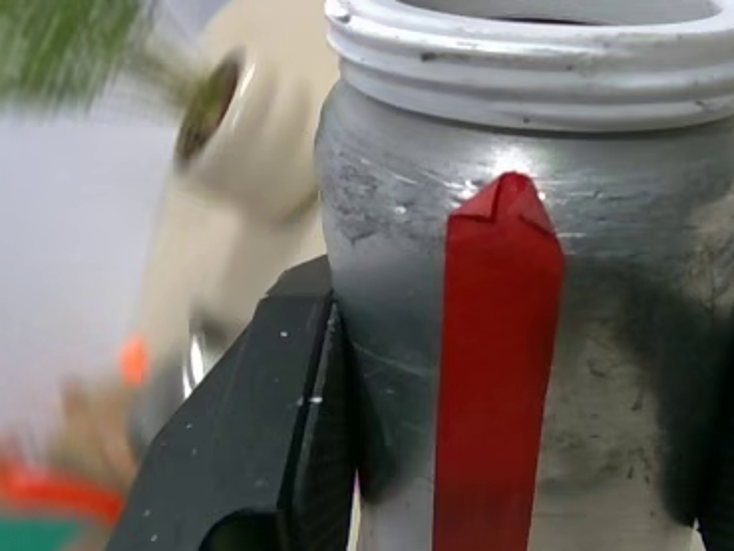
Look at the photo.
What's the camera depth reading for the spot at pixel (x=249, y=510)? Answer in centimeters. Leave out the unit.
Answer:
6.0
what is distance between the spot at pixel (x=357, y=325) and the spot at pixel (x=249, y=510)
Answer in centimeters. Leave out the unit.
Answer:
2.0
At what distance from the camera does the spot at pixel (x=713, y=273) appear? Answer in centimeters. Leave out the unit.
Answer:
6.3
